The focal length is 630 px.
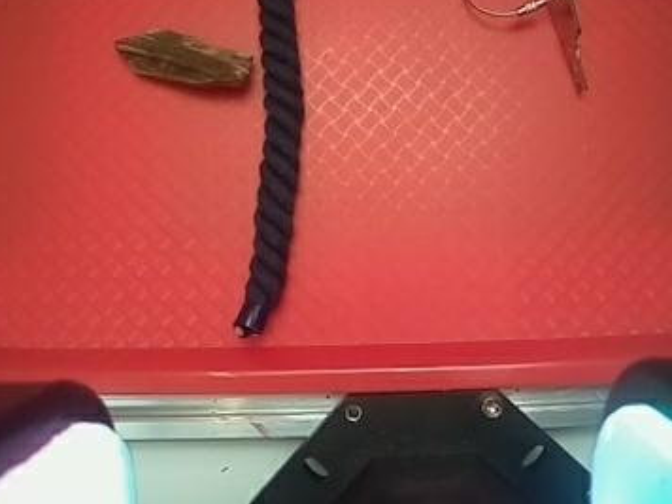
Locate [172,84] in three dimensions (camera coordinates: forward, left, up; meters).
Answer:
(0.315, 0.084, 0.086)

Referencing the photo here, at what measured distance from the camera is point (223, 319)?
1.027ft

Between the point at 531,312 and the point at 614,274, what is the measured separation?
0.152ft

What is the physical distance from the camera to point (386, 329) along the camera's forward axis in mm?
309

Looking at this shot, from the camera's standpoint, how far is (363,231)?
0.31 metres

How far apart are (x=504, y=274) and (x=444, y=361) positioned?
0.05m

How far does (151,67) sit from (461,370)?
0.21 metres

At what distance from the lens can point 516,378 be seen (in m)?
0.29

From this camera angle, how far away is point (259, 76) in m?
0.31

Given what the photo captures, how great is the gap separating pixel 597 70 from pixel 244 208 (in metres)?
0.19

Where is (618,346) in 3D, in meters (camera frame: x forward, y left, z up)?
(0.300, -0.136, -0.046)

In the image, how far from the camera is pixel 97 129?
0.32 metres

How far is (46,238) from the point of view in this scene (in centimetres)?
31.6

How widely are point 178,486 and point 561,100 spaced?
0.27 metres

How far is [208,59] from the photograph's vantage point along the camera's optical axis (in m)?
0.30

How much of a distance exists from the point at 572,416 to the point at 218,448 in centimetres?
17.6

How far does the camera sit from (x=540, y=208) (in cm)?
30.9

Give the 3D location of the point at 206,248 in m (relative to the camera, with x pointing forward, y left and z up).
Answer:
(0.314, 0.065, 0.002)
